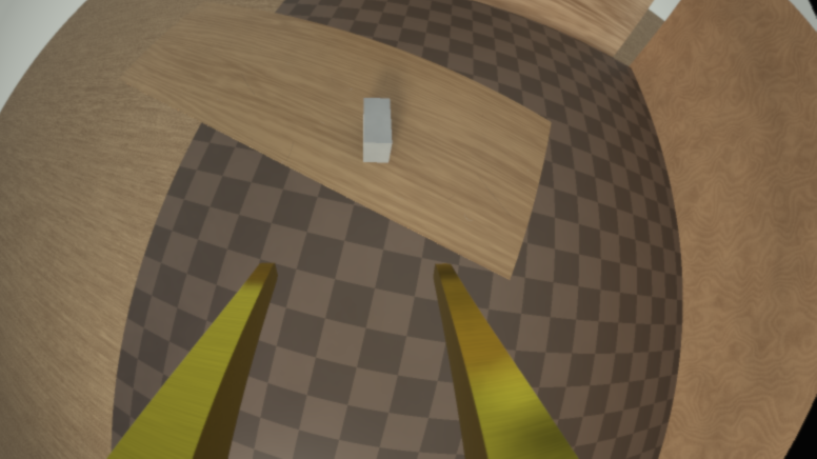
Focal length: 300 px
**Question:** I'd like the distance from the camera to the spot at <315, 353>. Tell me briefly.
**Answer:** 10.1 inches, roughly.

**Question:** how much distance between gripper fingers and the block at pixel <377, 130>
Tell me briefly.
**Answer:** About 8.2 inches.

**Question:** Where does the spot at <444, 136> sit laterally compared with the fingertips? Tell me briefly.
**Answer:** Estimate: 3.7 inches right.

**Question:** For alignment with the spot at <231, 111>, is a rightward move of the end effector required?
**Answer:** No

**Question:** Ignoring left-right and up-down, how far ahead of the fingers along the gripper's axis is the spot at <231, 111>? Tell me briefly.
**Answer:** That'd be 10.9 inches.

